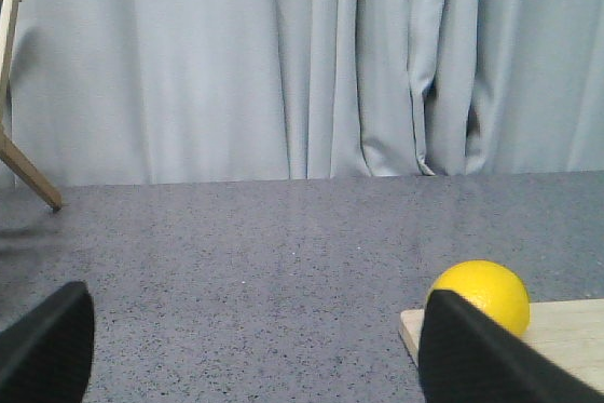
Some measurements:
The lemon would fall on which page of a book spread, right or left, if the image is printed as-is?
right
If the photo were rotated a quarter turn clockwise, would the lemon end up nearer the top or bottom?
bottom
